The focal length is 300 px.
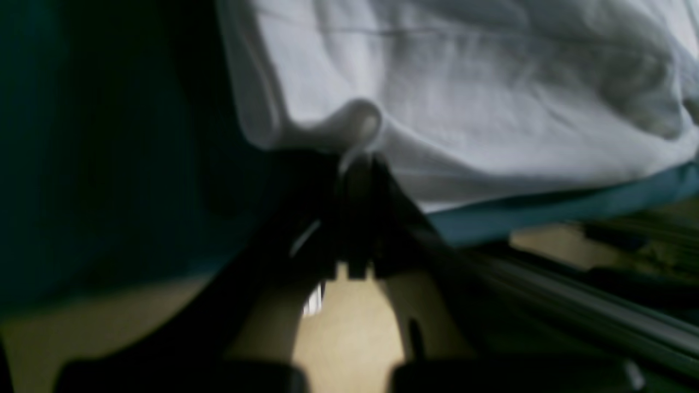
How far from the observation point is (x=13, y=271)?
0.085 meters

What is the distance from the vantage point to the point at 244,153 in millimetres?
108

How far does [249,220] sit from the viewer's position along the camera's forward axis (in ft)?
0.374

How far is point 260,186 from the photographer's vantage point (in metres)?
0.113

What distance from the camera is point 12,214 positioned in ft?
0.271

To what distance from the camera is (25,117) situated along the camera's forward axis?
3.17 inches

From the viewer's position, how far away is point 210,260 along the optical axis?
111mm

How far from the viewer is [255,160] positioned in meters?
0.110

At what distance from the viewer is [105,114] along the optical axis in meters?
0.089
